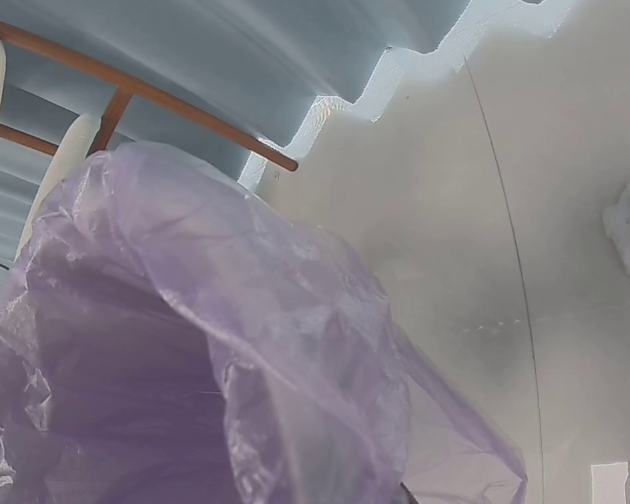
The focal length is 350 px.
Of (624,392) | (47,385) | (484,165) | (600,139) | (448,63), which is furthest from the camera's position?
(448,63)

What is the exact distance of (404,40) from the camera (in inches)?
22.25

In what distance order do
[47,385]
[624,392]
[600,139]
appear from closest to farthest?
[47,385]
[624,392]
[600,139]

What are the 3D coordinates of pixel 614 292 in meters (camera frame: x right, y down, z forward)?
(0.325, 0.035, 0.293)

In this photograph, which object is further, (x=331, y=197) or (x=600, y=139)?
(x=331, y=197)

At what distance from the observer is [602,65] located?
0.36 m

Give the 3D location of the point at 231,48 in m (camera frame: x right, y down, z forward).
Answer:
(-0.168, -0.405, 0.634)

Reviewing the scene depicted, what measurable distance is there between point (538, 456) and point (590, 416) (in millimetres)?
74

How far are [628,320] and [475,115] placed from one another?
367mm

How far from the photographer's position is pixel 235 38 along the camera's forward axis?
628 mm

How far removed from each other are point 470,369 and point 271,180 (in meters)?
0.63

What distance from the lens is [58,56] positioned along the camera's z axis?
17.70 inches

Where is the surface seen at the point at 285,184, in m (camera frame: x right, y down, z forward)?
(-0.067, -0.155, 0.793)

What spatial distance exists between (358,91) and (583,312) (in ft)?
1.80

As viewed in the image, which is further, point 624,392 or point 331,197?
point 331,197

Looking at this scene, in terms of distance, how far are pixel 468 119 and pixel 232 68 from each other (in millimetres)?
463

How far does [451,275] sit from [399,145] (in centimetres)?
26.1

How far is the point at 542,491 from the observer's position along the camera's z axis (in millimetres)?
272

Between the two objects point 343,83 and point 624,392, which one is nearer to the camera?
point 624,392

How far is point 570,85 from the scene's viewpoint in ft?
1.29

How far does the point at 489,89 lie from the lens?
1.604 ft

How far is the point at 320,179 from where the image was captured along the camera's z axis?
71.0 centimetres

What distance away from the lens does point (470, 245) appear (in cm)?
43.7
